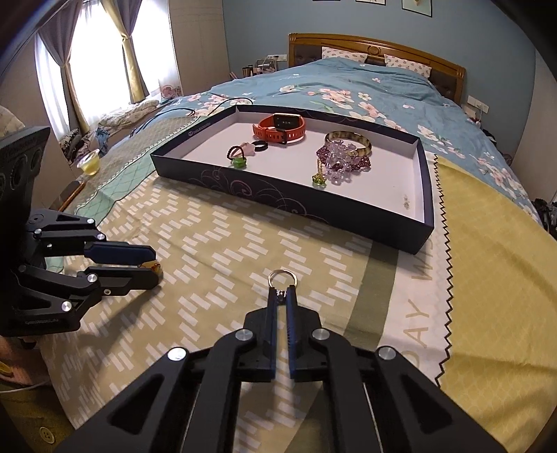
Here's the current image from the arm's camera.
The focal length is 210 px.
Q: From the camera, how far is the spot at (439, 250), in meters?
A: Close to 0.146 meters.
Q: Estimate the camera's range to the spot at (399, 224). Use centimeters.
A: 13.2 centimeters, roughly.
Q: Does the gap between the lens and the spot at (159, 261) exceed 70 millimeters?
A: yes
